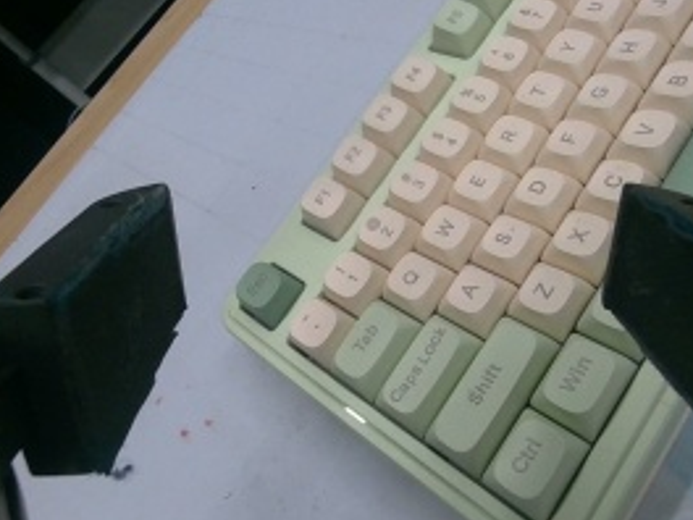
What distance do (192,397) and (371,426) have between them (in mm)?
101

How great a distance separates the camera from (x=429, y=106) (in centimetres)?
20.6

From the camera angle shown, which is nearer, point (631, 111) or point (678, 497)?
point (678, 497)

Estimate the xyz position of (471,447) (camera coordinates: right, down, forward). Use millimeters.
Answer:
(31, 47, 143)

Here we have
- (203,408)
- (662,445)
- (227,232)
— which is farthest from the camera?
(227,232)

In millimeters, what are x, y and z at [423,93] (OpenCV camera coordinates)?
(28, -60, 204)

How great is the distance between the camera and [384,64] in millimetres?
281

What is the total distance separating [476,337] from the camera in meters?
0.16

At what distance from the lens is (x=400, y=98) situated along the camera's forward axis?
20.9 cm

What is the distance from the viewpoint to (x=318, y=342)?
0.578ft

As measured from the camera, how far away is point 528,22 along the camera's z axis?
0.20 metres

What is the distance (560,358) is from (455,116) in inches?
3.64

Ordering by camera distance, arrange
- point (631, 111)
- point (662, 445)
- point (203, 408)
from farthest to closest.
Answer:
point (203, 408) > point (631, 111) > point (662, 445)

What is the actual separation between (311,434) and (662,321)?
0.463ft

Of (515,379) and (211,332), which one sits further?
(211,332)

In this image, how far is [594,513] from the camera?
0.13m

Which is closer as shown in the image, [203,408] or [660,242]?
[660,242]

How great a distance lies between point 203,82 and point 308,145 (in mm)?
120

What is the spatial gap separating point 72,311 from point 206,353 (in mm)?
180

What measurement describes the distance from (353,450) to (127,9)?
167.0cm

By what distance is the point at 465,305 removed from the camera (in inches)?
6.34

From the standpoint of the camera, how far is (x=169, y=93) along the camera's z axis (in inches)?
14.70

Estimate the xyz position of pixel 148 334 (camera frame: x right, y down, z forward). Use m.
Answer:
(-0.031, 0.012, 0.090)
